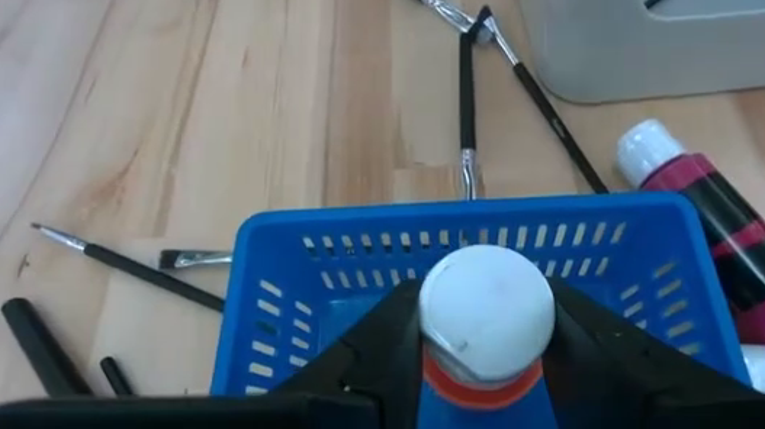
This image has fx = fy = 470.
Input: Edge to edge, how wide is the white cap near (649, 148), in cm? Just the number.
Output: 2.5
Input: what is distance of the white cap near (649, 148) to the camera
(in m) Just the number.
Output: 0.202
